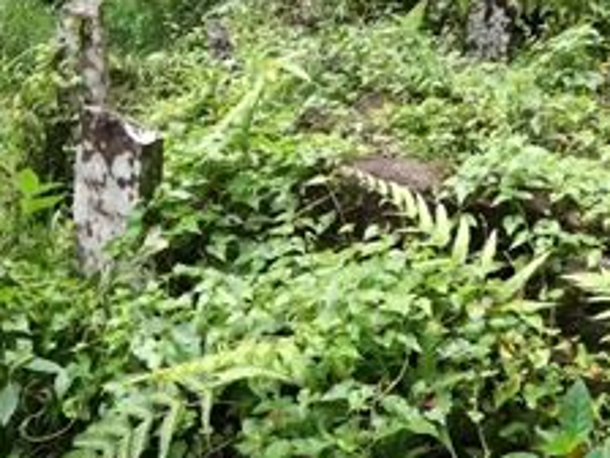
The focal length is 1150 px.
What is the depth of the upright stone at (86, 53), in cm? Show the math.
Endpoints: (81, 0), (91, 109)
Actual size ≈ 40.4 cm
Size in pixels = √((91 - 81)² + (109 - 0)²) = 109 px
Distance = focal length × actual size / size in pixels = 1150 × 40.4 / 109 = 426.2 cm
